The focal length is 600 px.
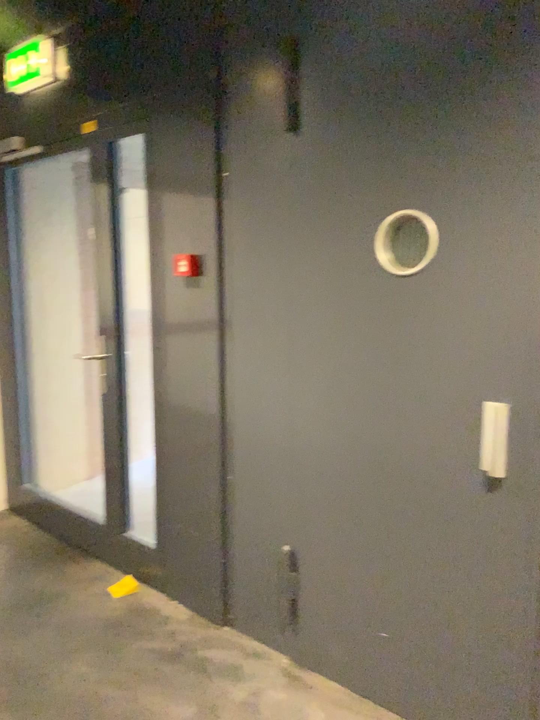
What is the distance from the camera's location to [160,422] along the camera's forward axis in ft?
8.30

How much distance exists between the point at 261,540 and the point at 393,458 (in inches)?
28.2

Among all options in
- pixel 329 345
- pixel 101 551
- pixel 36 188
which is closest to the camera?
pixel 329 345

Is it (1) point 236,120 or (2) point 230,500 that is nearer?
(1) point 236,120

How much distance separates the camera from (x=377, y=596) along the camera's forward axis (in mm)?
2002

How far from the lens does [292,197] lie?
206 centimetres

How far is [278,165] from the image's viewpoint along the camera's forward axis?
2.09m

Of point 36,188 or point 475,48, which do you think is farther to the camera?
point 36,188

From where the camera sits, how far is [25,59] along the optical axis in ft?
9.55

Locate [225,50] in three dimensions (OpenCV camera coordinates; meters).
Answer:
(-0.17, -1.12, 2.19)

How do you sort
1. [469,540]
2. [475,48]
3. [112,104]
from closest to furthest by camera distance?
1. [475,48]
2. [469,540]
3. [112,104]

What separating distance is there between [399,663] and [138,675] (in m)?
0.95

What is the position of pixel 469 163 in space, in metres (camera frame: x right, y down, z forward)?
(0.55, -0.54, 1.66)

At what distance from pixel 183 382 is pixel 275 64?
1247mm

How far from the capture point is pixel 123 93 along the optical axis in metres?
2.55

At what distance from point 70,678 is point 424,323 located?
1.78m

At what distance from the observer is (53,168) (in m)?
3.75

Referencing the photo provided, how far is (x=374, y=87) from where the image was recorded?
1822 mm

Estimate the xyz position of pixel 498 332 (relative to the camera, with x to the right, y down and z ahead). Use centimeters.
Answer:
(62, -7, 165)

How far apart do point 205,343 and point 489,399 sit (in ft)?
3.84

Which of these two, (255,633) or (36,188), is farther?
(36,188)

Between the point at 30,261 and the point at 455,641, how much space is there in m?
3.22

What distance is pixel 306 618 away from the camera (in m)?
2.22
